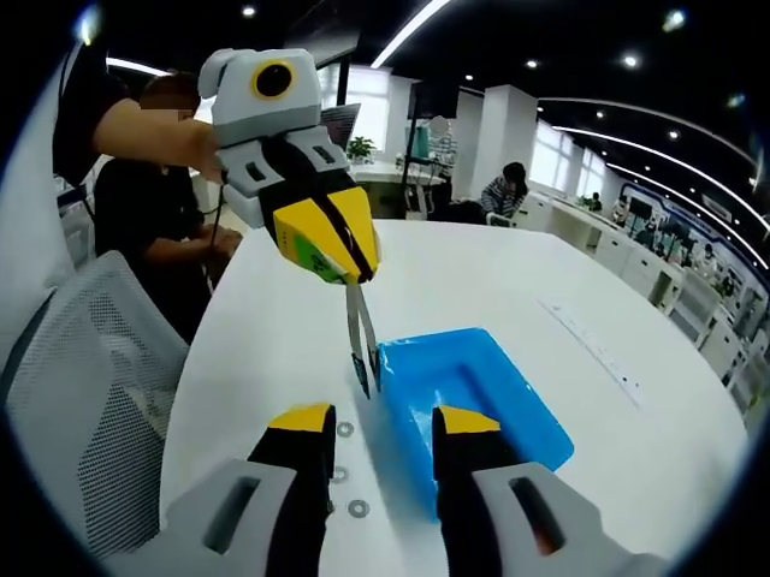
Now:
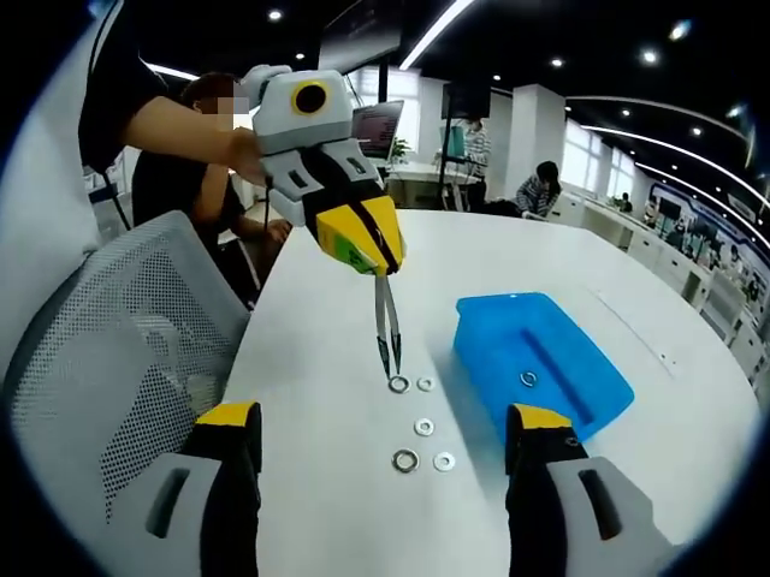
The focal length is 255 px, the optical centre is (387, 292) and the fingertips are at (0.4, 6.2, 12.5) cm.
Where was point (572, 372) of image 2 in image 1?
[510, 415]
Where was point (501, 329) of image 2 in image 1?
[435, 367]
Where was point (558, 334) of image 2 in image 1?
[496, 374]
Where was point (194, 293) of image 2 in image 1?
[135, 331]
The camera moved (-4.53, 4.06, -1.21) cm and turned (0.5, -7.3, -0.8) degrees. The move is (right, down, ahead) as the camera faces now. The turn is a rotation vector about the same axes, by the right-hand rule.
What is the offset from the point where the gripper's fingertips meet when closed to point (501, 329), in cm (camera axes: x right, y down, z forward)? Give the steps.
Same point in image 1: (435, 367)
Lens distortion: small
With the camera's turn undone = (435, 367) rotated by (-0.5, 7.3, 0.8) degrees = (469, 373)
Disparity in y = 373 - 329 = 44 px
Pixels from centre = 373 - 292 = 81 px
Depth = (focal length * move down - pixels from centre * move ahead) / disparity = (255 * 4.06 - 81 * (-1.21)) / 44 = (1035.3 - (-98.01)) / 44 = 1133.31 / 44 = 25.8 cm
Right of the camera ~ 12.5 cm
Down from the camera ~ 4.1 cm
Offset = (right, down, depth) - fingertips = (12.5, 4.1, 25.8) - (0.4, 6.2, 12.5) = (12.1, -2.1, 13.3) cm
Would closing now pinch that exact spot? no
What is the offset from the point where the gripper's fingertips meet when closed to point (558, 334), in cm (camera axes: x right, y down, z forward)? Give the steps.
Same point in image 1: (496, 374)
Lens distortion: significant, but it mostly cancels in the depth
With the camera's turn undone = (496, 374) rotated by (-0.5, 7.3, 0.8) degrees = (536, 384)
Disparity in y = 384 - 334 = 50 px
Pixels from centre = 384 - 292 = 92 px
Depth = (focal length * move down - pixels from centre * move ahead) / disparity = (255 * 4.06 - 92 * (-1.21)) / 50 = (1035.3 - (-111.32)) / 50 = 1146.62 / 50 = 22.9 cm
Right of the camera ~ 18.7 cm
Down from the camera ~ 4.6 cm
Offset = (right, down, depth) - fingertips = (18.7, 4.6, 22.9) - (0.4, 6.2, 12.5) = (18.3, -1.6, 10.4) cm
Would closing now pinch that exact spot? no
